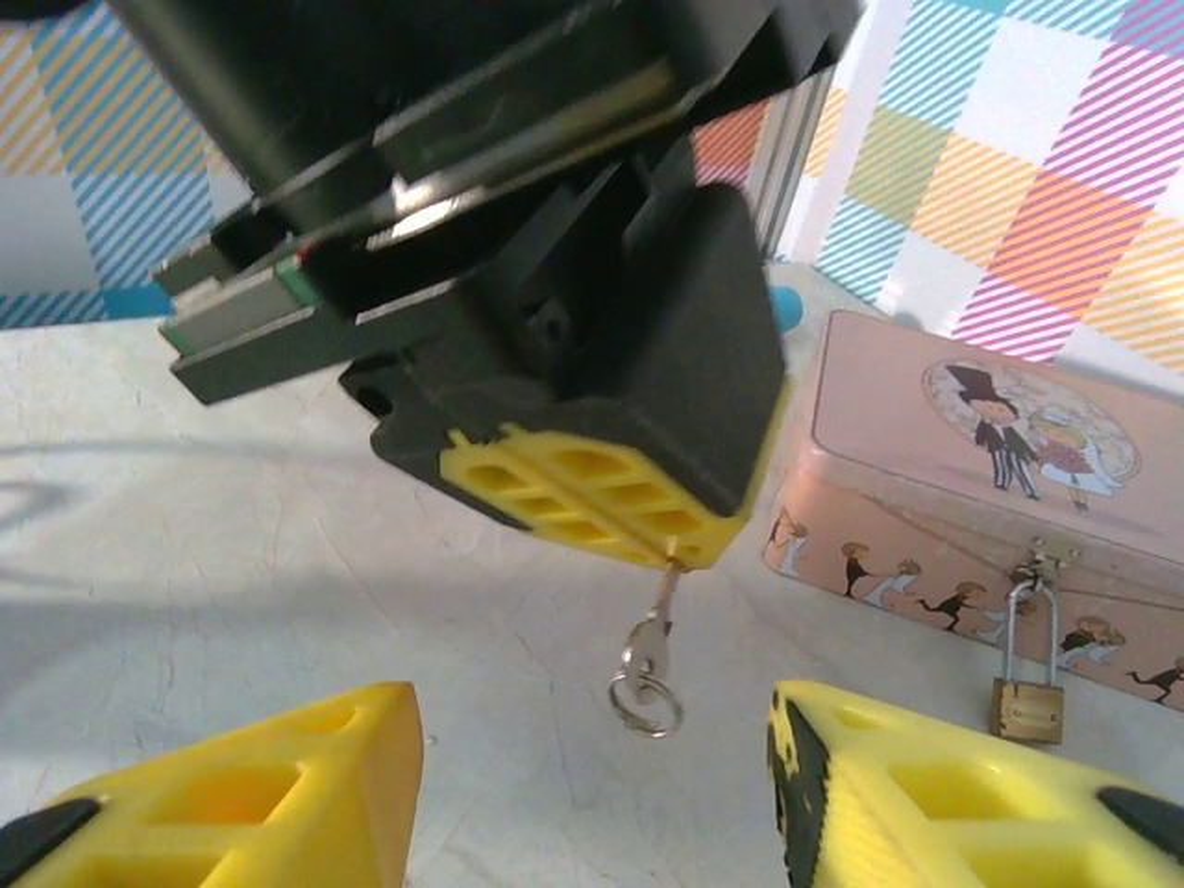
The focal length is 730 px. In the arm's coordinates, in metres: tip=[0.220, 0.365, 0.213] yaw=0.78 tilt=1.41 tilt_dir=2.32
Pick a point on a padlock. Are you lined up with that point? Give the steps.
Padlock: at (1025, 707)
Going straight down, the gripper lands: below the picture
Offset right in the picture ~ 0.231 m
Offset up in the picture ~ 0.144 m
Picture right, in the arm's axes = (cos(yaw), sin(yaw)) = (cos(0.78), sin(0.78)) = (0.711, 0.703)
Picture up, in the arm's axes = (-sin(yaw), cos(yaw)) = (-0.703, 0.711)
Move = offset right * picture right + offset up * picture up = 0.231 * (0.711, 0.703) + 0.144 * (-0.703, 0.711) = (0.063, 0.265) m
Target = tip + move = (0.220, 0.365) + (0.063, 0.265) = (0.283, 0.630) m
Length of the move = sqrt(0.063**2 + 0.265**2) = 0.272 m
Lined up (within 0.02 m)? 0.272 >= 0.02, so no
